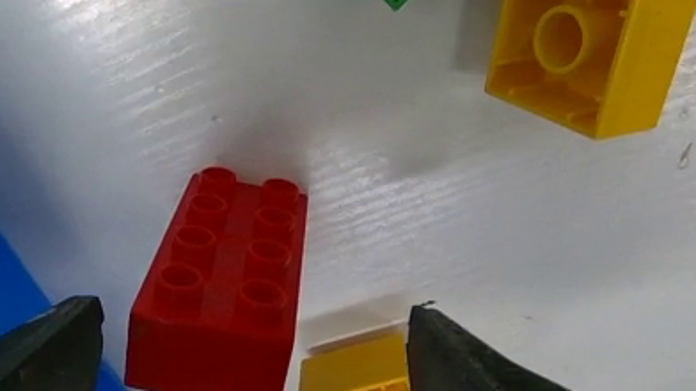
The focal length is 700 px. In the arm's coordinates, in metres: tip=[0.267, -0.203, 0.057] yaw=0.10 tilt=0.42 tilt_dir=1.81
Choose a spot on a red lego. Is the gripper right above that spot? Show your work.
Red lego: at (215, 304)
Where the gripper would land: (248, 319)
Gap right in the picture ≈ -0.005 m
Gap up in the picture ≈ 0.010 m
Picture right, in the arm's axes = (cos(yaw), sin(yaw)) = (cos(0.10), sin(0.10)) = (0.995, 0.100)
Picture up, in the arm's axes = (-sin(yaw), cos(yaw)) = (-0.100, 0.995)
Move = gap right * picture right + gap up * picture up = -0.005 * (0.995, 0.100) + 0.010 * (-0.100, 0.995) = (-0.006, 0.009) m
Target = tip + move = (0.267, -0.203) + (-0.006, 0.009) = (0.261, -0.194) m
Distance to move = sqrt((-0.006)^2 + 0.009^2) = 0.011 m
Lined up (within 0.02 m)? 0.011 < 0.02, so yes
